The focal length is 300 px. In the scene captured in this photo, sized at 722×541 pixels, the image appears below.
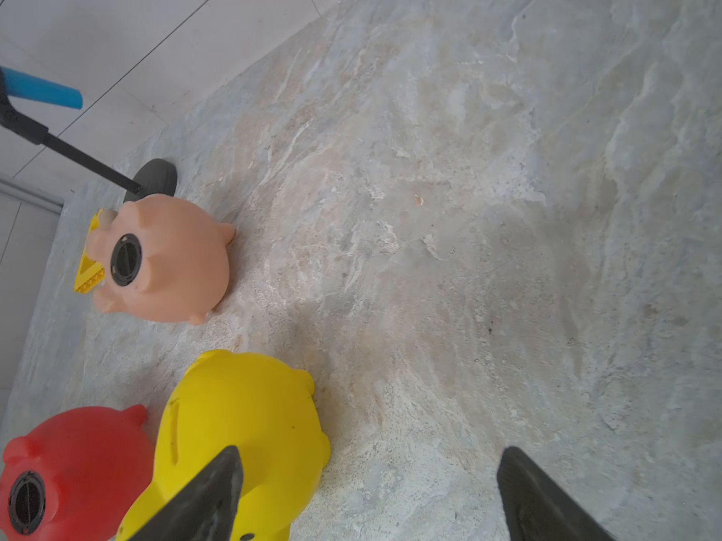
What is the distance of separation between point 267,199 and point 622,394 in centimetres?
35.1

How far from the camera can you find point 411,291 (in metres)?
0.241

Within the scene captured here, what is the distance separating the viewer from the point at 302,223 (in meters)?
0.321

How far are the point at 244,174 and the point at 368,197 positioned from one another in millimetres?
194

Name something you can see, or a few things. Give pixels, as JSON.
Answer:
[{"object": "yellow pig", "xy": [241, 440]}]

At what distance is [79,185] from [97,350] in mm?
436

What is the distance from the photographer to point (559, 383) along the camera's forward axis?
0.177 meters

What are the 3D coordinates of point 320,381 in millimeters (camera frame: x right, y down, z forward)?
(-34, 88, 255)

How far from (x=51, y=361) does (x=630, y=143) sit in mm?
780

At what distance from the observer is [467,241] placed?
231mm

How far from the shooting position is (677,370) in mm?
154

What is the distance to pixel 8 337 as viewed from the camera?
24.88 inches

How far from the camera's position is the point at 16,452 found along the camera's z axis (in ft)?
0.799

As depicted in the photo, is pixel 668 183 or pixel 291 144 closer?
pixel 668 183

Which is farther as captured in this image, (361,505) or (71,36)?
(71,36)

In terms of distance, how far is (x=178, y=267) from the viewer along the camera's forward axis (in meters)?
0.273

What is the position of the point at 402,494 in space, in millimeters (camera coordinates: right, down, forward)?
(28, 142, 198)

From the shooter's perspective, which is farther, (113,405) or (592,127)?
(113,405)
